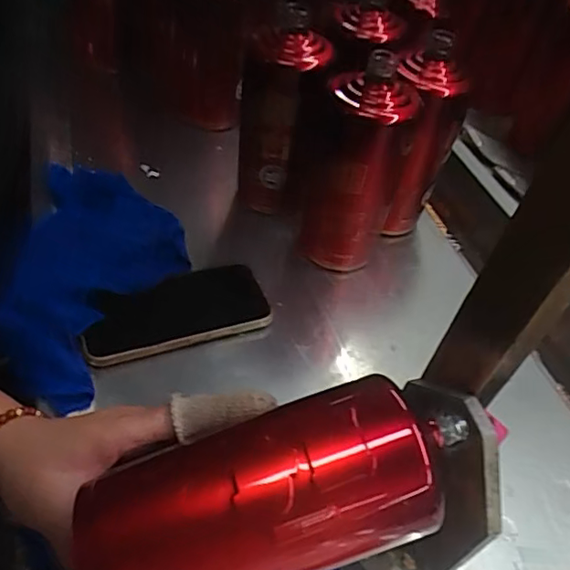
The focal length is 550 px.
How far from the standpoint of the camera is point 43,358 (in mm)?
404

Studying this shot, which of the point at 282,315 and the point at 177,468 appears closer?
the point at 177,468

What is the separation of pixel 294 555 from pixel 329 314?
27.8cm

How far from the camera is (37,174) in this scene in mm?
565

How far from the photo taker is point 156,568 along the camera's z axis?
0.252 meters

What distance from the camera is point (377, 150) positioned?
498 millimetres

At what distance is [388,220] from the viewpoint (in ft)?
1.919

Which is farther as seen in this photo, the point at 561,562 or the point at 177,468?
the point at 561,562

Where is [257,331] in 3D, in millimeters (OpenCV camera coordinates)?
(-24, 40, 479)

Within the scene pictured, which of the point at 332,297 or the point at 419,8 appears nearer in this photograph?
the point at 332,297

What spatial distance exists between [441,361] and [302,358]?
157mm

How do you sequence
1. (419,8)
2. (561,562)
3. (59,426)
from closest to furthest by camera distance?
(59,426)
(561,562)
(419,8)

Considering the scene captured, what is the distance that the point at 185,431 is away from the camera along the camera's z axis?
0.983 feet

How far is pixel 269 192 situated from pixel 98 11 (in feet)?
1.106

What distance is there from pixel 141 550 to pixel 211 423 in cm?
7.2

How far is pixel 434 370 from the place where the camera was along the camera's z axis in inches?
13.17

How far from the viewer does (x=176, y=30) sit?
2.187ft

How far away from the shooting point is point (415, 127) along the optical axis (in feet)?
1.476

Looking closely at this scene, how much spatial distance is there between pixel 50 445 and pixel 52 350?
4.93 inches

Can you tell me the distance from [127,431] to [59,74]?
0.640 m

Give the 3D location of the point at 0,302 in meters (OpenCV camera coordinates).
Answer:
(-0.224, 0.014, 0.436)

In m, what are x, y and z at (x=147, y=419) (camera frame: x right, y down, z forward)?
(-0.076, 0.075, 0.304)

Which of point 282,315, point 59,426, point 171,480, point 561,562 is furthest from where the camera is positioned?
point 282,315
